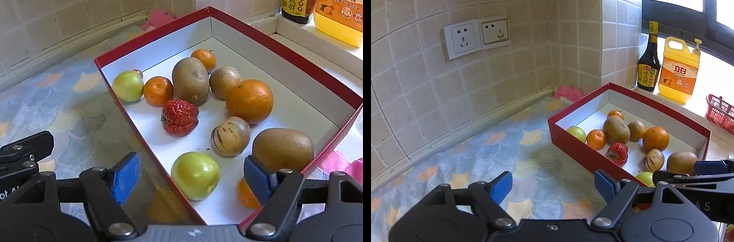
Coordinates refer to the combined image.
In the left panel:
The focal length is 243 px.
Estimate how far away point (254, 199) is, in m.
0.217
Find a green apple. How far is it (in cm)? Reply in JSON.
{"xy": [195, 175], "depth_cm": 22.5}
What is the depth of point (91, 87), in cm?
39.0
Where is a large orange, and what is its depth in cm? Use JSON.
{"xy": [250, 101], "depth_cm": 27.1}
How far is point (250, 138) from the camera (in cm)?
29.0
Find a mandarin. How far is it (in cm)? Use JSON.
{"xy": [158, 91], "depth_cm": 32.5}
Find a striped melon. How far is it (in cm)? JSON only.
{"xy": [230, 136], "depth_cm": 25.4}
